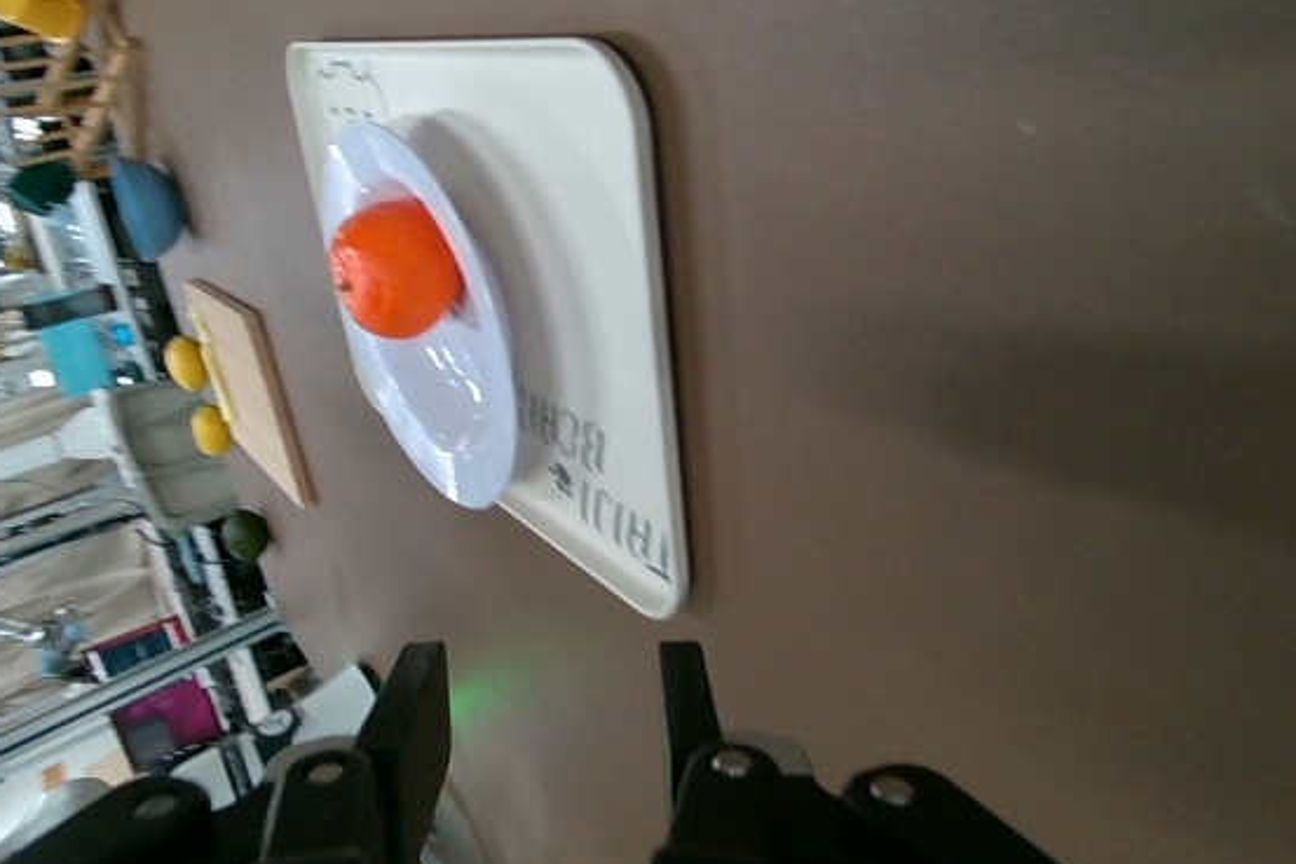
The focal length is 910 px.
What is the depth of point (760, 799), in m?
0.11
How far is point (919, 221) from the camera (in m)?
0.26
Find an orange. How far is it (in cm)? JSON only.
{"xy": [392, 272], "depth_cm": 47.0}
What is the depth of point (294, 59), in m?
0.60
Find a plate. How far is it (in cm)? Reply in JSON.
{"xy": [462, 443], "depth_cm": 54.4}
